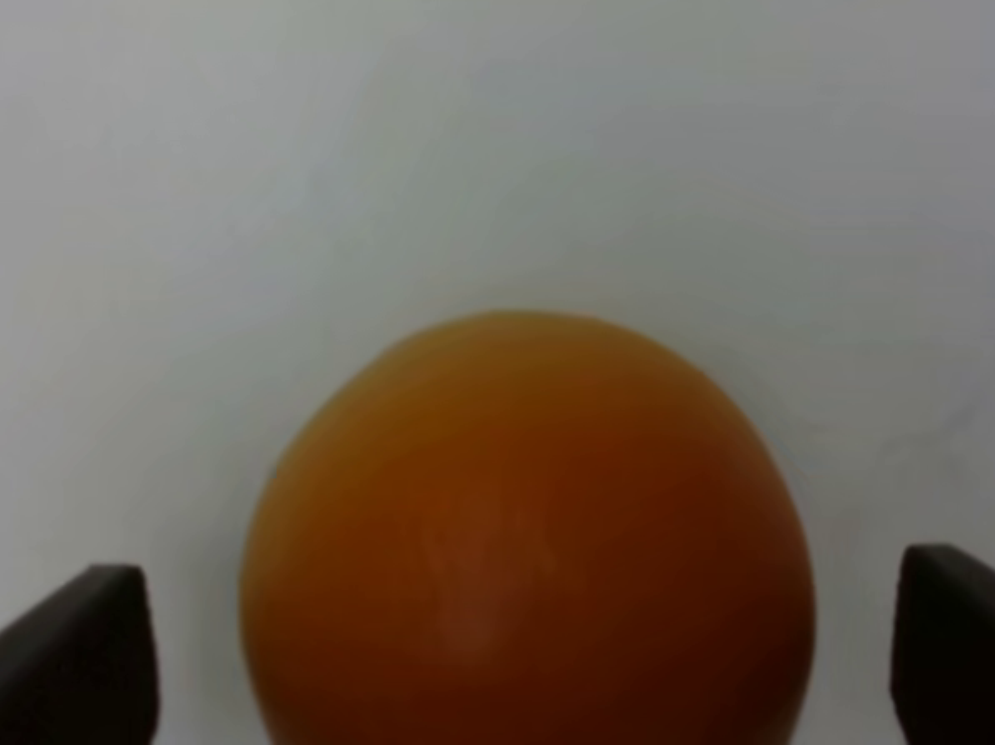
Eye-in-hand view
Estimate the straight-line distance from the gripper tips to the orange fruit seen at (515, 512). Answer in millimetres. 28
